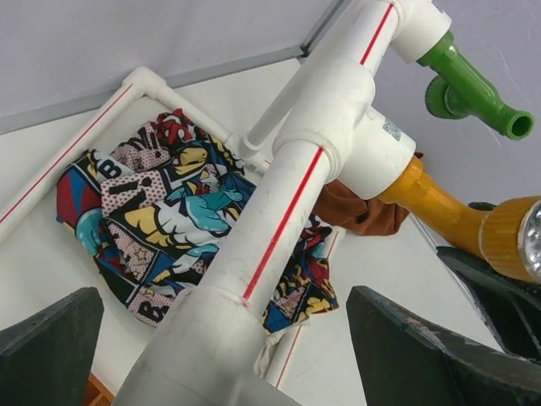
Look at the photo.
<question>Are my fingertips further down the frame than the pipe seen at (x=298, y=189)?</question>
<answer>yes</answer>
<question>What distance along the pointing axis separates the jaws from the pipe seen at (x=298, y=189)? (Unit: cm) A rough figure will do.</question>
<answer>5</answer>
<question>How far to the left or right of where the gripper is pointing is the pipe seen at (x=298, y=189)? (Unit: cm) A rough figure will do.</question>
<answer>right: 3</answer>
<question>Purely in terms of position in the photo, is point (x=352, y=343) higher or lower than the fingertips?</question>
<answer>lower</answer>
